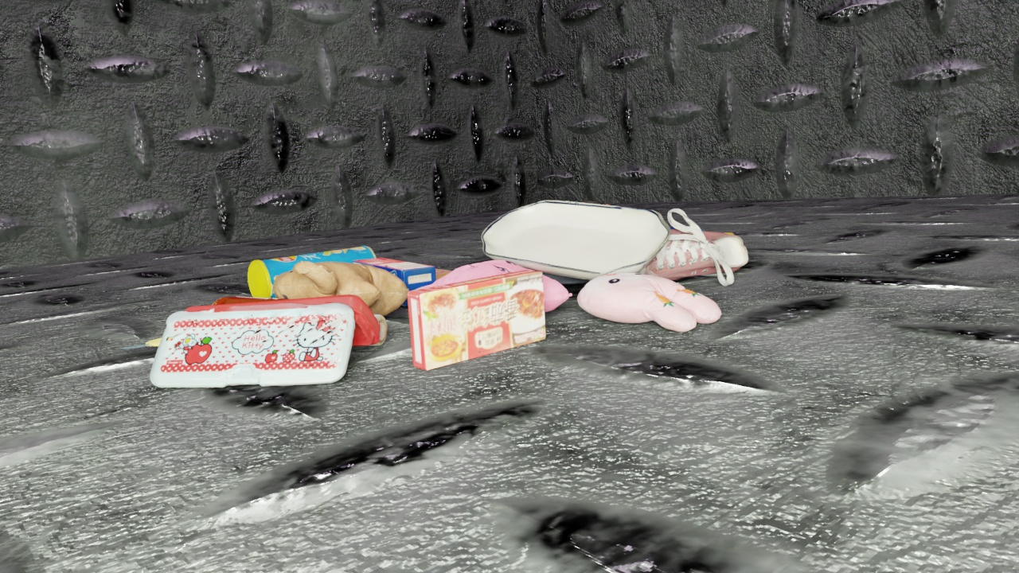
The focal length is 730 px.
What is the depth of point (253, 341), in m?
0.679
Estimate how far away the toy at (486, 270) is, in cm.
88.4
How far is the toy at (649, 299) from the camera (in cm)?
82.4
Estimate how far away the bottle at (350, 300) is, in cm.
81.6
